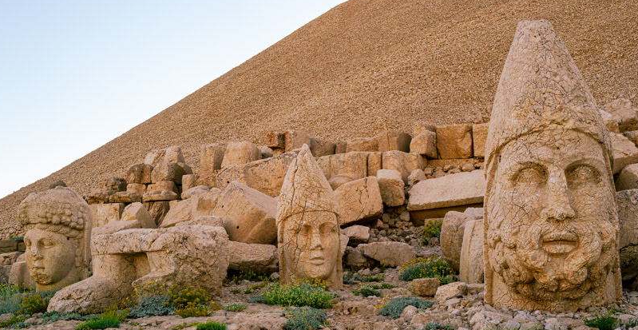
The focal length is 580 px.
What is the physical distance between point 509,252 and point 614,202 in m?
1.24

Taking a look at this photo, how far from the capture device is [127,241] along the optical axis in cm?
785

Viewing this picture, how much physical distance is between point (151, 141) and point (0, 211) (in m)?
11.4

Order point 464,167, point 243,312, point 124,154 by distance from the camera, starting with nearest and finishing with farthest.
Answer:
point 243,312 → point 464,167 → point 124,154

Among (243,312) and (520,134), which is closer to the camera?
(520,134)

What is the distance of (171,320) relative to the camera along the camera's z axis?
6.48 metres

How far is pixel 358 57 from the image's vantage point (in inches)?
2021

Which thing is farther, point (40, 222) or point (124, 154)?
point (124, 154)

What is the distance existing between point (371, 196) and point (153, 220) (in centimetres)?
633

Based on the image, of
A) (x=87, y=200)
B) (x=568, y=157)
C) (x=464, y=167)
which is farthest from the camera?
(x=87, y=200)

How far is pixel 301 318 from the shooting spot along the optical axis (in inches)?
245

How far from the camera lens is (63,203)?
9.21 m

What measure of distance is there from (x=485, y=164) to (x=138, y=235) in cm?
460

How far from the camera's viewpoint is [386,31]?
54.4 meters

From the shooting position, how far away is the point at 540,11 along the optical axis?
41546mm

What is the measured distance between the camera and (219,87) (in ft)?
178

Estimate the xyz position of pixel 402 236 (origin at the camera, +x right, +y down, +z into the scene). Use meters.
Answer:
(1.83, 1.56, 12.51)

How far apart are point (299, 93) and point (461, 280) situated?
133 feet

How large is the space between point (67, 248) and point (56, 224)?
447 millimetres

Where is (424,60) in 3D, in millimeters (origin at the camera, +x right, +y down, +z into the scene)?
(7489, -7419, 40957)

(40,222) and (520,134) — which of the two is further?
(40,222)

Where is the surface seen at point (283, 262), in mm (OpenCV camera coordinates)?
(-535, 1495, 8900)

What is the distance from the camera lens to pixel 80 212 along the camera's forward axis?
940 centimetres
